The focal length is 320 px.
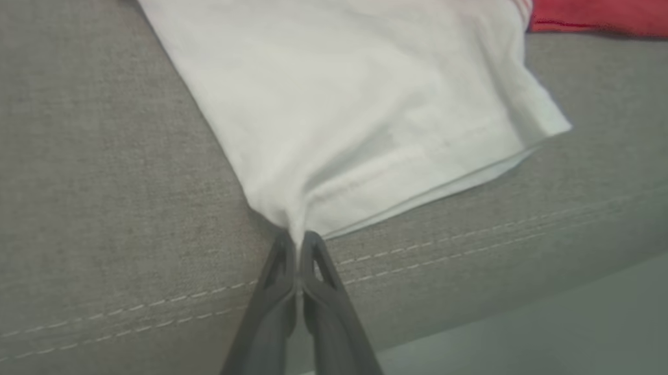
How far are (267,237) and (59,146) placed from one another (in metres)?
0.065

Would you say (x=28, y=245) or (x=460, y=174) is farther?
(x=460, y=174)

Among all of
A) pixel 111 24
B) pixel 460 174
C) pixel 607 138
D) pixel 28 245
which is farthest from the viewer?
pixel 607 138

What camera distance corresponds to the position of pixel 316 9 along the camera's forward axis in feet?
0.382

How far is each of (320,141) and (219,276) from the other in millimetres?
53

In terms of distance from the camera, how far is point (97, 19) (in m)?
0.097

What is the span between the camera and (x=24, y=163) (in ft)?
0.259

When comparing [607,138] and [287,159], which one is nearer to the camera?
[287,159]

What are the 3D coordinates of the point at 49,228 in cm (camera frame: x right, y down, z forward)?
(-7.7, 1.1, 7.8)

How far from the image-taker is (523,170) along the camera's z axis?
13.6 cm

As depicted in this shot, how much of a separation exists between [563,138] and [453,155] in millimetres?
63

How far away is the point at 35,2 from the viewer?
0.093 meters

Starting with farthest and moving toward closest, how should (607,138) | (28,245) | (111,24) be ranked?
(607,138) > (111,24) > (28,245)

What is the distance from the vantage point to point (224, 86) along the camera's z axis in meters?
0.101

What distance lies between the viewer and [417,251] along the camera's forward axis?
0.387 ft

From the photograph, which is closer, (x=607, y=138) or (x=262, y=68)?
(x=262, y=68)

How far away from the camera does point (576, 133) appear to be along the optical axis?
0.153 meters

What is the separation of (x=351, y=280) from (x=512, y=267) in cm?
7.5

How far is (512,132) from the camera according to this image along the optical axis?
0.128m

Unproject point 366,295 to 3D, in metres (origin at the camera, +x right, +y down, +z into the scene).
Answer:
(0.012, 0.040, 0.116)

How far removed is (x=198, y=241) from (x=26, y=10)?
0.091 metres

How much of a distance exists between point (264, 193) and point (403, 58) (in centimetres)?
7.2

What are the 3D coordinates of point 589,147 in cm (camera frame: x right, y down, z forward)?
(11.5, -1.8, 15.3)
